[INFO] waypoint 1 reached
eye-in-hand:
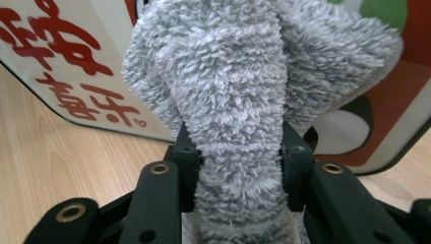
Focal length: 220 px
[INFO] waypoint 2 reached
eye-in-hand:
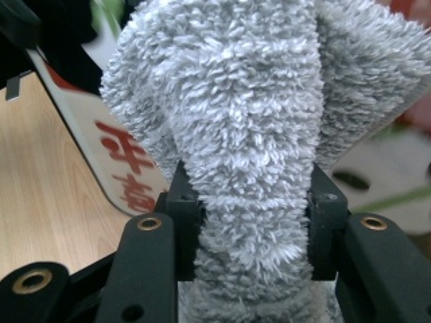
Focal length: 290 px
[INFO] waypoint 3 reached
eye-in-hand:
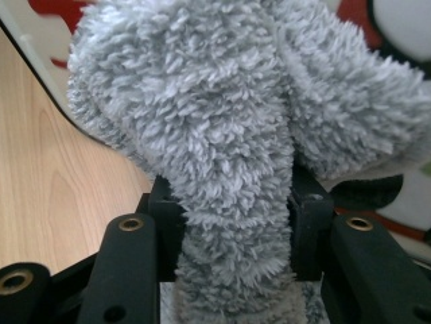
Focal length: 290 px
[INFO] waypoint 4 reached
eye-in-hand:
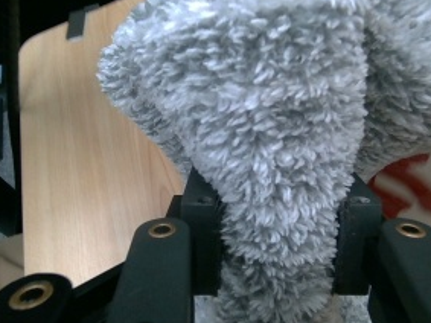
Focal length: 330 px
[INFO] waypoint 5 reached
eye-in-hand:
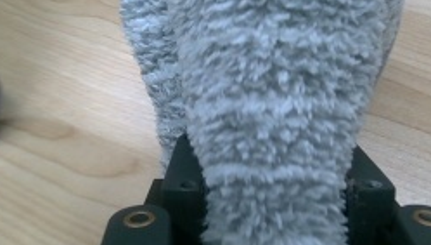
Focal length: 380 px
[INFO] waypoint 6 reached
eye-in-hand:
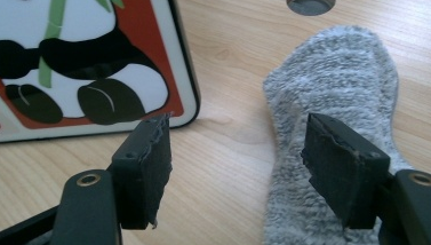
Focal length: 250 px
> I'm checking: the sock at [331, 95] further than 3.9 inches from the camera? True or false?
true
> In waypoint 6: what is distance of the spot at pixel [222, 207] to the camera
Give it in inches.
7.1
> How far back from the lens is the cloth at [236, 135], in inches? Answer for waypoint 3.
2.8
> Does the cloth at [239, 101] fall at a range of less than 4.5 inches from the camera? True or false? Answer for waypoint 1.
true
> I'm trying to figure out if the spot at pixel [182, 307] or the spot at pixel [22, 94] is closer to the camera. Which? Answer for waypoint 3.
spot at pixel [182, 307]
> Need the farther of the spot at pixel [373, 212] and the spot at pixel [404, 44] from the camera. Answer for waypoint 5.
spot at pixel [404, 44]
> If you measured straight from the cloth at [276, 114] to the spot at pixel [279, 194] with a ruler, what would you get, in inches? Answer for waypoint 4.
0.7
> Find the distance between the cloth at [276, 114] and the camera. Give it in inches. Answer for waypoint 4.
2.8
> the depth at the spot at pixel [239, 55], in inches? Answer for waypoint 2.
2.8
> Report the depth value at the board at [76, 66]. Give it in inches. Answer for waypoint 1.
6.2
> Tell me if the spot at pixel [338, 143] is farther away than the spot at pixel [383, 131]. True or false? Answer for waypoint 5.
false
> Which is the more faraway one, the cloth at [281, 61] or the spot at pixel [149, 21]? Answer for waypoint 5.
spot at pixel [149, 21]
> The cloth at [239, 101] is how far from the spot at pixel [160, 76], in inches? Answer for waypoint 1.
1.4
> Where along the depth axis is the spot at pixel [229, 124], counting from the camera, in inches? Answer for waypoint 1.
3.1
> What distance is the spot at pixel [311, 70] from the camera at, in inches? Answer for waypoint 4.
2.7
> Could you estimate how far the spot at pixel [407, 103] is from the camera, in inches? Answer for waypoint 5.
5.3
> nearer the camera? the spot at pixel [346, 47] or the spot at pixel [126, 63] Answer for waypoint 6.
spot at pixel [346, 47]
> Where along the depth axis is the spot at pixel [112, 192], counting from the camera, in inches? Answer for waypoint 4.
11.4
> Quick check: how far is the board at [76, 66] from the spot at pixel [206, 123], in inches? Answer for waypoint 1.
5.1
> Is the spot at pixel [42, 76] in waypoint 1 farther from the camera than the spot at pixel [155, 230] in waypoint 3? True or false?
true
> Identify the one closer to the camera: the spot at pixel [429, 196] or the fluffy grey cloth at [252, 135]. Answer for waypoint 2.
fluffy grey cloth at [252, 135]
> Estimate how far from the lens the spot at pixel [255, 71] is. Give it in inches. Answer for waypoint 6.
8.9
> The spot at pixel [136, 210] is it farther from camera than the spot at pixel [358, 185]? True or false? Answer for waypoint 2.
true
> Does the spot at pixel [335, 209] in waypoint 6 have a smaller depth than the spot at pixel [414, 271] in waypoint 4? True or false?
false
